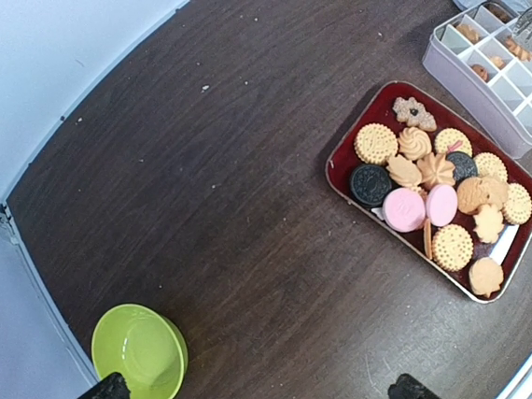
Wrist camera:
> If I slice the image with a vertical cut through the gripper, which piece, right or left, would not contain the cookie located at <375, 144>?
Left
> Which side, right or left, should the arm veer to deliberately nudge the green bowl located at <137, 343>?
Left
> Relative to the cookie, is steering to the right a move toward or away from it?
Toward
